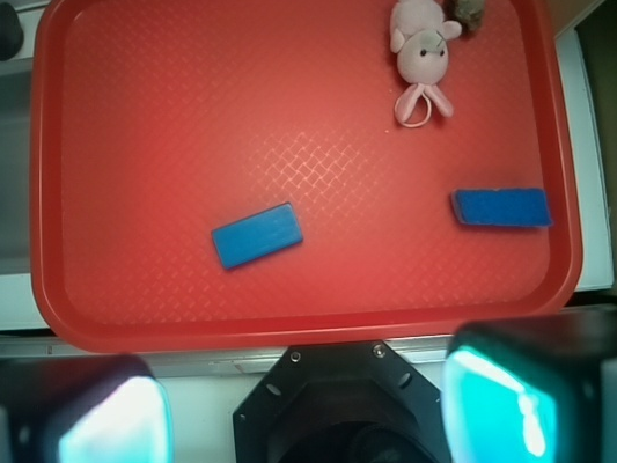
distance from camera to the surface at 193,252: 30.2 centimeters
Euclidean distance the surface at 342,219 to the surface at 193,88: 16.4 centimeters
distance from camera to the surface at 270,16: 32.4 centimeters
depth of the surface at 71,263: 30.0 centimeters
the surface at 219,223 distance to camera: 30.5 centimeters
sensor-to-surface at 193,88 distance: 31.7 centimeters
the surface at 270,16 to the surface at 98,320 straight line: 28.8 centimeters
